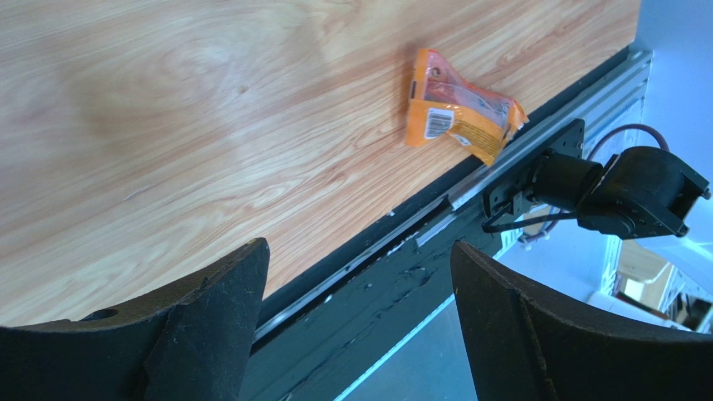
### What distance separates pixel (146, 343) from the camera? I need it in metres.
approx. 0.065 meters

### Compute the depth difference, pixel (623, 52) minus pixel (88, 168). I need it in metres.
approx. 0.325 meters

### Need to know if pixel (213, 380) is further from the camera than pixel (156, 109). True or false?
false

